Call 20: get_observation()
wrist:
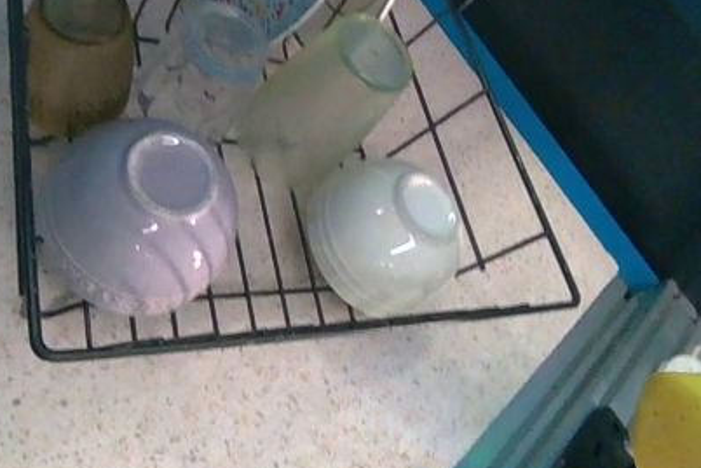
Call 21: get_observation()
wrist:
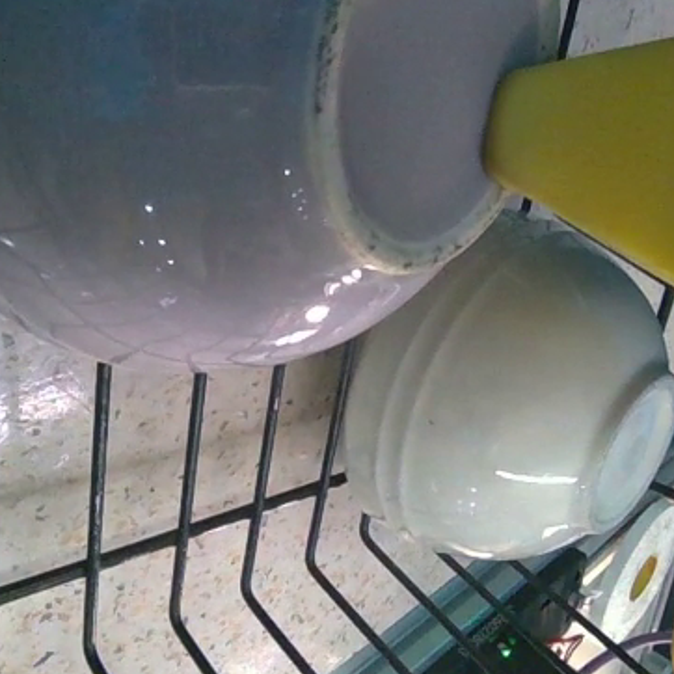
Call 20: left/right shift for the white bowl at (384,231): 6 cm right
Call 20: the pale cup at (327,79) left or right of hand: right
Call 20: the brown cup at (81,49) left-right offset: 11 cm left
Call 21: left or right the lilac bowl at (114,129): left
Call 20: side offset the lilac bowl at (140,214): 8 cm left
